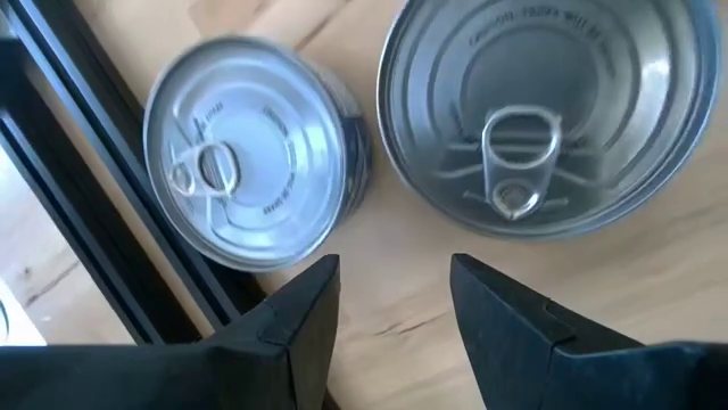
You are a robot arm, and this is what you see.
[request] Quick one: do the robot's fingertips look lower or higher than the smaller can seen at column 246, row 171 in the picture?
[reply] lower
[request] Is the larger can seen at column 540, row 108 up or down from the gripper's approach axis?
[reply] up
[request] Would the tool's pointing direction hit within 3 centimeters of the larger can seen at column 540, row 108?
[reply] no
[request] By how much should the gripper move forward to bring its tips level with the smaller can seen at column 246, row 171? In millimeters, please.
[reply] 34 millimeters
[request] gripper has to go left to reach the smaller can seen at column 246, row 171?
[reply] yes
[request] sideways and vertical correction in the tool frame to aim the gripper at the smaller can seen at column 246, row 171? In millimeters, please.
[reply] left by 54 millimeters, up by 22 millimeters
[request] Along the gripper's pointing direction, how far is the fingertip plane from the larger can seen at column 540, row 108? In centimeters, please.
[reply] 0.5 centimeters
